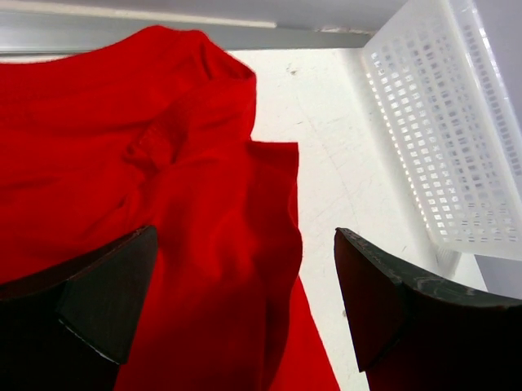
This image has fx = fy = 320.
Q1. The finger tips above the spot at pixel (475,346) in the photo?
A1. Yes

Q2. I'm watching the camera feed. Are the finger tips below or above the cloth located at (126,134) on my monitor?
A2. Below

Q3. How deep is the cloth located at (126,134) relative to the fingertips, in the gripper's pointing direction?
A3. Roughly 1.8in

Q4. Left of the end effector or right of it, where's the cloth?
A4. Left

